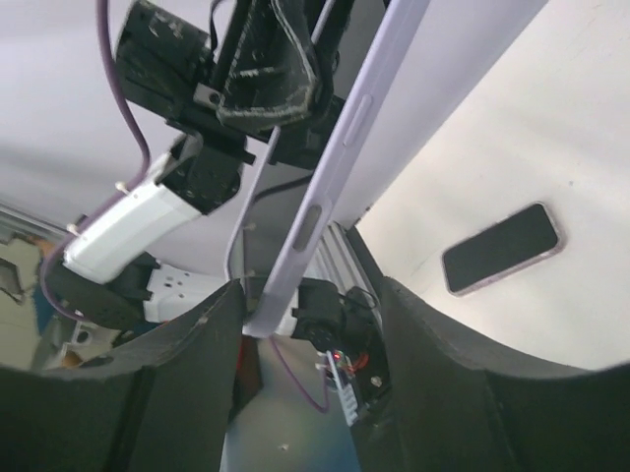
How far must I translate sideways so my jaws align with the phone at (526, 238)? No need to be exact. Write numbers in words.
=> Right twenty-five centimetres.
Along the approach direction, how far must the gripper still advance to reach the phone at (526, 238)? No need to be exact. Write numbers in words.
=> Twenty-one centimetres.
